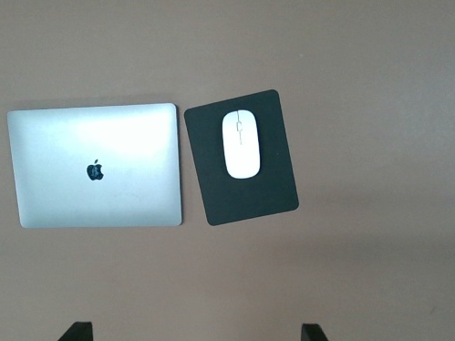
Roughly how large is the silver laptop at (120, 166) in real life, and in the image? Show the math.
Actual span ≈ 30.5 cm
Opposite edges: (13, 172), (179, 164)
Span in the image = √((179 - 13)² + (172 - 164)²) = 166 px
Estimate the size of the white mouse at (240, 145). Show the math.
Actual span ≈ 11.1 cm
Opposite edges: (237, 111), (244, 178)
Span in the image = √((244 - 237)² + (178 - 111)²) = 67 px
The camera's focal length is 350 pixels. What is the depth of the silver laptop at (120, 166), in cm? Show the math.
Distance = focal length × actual span / span in the image = 350 × 30.5 / 166 = 64.3 cm
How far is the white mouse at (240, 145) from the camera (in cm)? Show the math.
Distance = focal length × actual span / span in the image = 350 × 11.1 / 67 = 58.0 cm
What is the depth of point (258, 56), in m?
0.58
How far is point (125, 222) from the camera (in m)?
0.64
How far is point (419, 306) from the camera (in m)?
0.64
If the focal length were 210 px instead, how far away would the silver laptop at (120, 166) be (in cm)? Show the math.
Distance = focal length × actual span / span in the image = 210 × 30.5 / 166 = 38.6 cm
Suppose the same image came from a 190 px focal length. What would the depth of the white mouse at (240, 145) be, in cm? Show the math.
Distance = focal length × actual span / span in the image = 190 × 11.1 / 67 = 31.5 cm
